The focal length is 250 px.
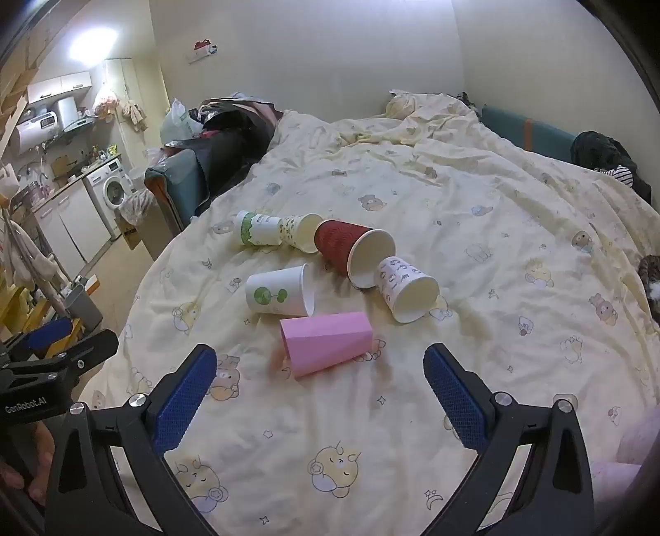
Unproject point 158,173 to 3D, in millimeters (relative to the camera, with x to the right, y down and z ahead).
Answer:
(-392, -245, 491)

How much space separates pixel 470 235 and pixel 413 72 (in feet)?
4.883

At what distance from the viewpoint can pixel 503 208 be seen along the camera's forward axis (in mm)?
451

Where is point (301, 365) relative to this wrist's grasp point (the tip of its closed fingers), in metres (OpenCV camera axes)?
(-0.020, 0.056, 0.118)

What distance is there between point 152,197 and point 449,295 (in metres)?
0.918

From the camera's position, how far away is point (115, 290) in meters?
1.345

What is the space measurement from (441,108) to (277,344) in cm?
133.1

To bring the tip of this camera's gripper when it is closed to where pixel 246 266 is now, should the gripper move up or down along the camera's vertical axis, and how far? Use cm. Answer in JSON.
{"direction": "up", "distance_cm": 5.1}

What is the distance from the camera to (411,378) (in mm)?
248

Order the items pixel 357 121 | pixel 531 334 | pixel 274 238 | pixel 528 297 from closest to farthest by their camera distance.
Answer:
pixel 531 334
pixel 528 297
pixel 274 238
pixel 357 121

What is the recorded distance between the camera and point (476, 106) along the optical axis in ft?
3.727

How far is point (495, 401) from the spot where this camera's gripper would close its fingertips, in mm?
89

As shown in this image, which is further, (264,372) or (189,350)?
(189,350)

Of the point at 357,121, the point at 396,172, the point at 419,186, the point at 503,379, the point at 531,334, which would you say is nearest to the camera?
the point at 503,379

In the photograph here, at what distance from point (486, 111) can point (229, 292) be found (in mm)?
1606

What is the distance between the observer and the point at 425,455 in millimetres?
177

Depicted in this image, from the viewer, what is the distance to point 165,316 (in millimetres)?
346

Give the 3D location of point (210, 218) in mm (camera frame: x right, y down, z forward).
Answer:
(-250, -128, 537)

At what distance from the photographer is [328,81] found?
4.107 ft

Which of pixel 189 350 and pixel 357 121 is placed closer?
pixel 189 350

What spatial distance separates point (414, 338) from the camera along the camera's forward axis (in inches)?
11.34

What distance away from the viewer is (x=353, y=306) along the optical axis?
34.4 centimetres

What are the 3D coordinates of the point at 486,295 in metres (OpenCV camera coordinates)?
(0.235, 0.029, 0.301)

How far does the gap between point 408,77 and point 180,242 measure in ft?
5.381

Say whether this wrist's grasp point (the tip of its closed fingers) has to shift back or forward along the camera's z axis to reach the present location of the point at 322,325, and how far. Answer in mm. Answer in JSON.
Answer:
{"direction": "forward", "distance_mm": 137}

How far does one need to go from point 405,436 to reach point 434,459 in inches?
1.57

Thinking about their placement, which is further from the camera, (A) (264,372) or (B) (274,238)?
(B) (274,238)
